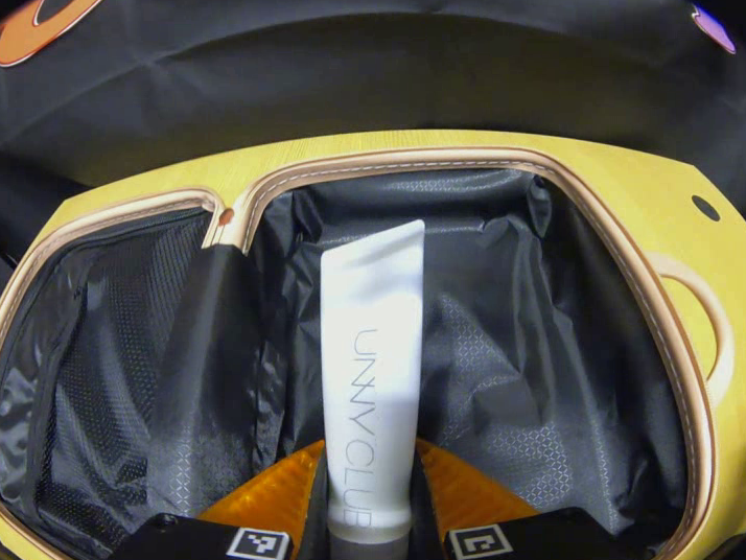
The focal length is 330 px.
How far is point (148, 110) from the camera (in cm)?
26.5
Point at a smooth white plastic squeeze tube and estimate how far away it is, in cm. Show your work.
Position in the image: (372, 373)
Edge pixels: (323, 395), (419, 397)
Apparent size = sqrt((419 - 323)^2 + (397 - 395)^2) = 96 px
Actual size: about 3.1 cm
Depth = focal length * actual size / apparent size = 330 * 3.1 / 96 = 10.7 cm
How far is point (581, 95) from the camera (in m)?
0.267
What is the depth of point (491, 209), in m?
0.215
